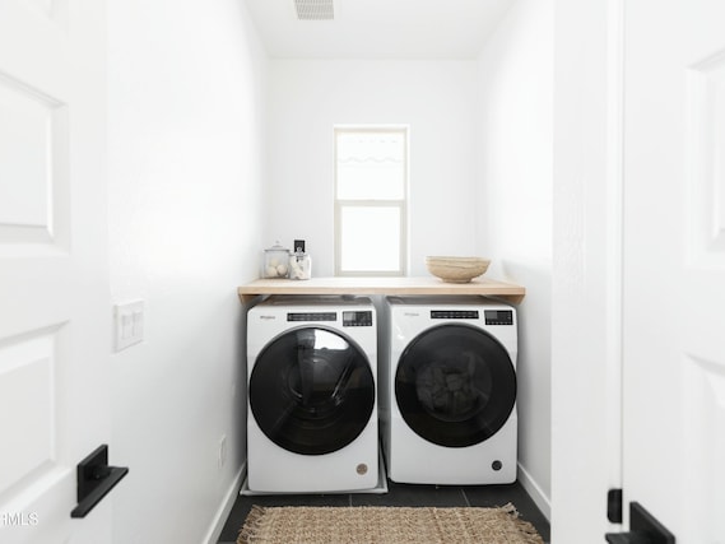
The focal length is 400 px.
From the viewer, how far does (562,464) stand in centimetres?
88

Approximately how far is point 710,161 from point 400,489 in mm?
2095

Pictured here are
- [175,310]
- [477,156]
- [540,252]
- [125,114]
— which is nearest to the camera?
[125,114]

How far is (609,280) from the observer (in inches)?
26.9

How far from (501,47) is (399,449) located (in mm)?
2454

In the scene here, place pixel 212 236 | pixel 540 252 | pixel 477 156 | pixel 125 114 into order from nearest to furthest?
pixel 125 114 < pixel 212 236 < pixel 540 252 < pixel 477 156

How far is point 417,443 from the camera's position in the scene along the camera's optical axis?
6.97 feet

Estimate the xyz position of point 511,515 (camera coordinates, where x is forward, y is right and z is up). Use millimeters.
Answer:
(1956, 719, -1175)

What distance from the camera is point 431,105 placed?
3.00 meters

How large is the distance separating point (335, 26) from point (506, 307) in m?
2.01

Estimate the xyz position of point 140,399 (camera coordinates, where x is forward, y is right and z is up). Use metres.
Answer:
(1.11, -0.62, -0.36)

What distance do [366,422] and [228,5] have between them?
86.0 inches

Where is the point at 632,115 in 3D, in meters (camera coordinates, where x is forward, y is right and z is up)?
(0.63, 0.42, 0.24)

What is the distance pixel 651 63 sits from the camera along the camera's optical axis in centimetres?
59

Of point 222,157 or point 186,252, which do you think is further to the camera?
point 222,157

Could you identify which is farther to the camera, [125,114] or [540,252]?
[540,252]

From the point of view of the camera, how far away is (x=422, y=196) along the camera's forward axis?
9.93 ft

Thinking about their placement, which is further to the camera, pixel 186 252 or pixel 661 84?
pixel 186 252

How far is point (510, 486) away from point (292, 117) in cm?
277

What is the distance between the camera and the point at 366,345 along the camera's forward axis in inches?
82.9

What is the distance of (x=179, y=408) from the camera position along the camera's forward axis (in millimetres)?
1367

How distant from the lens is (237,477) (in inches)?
82.0

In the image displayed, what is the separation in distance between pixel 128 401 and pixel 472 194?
2625 millimetres
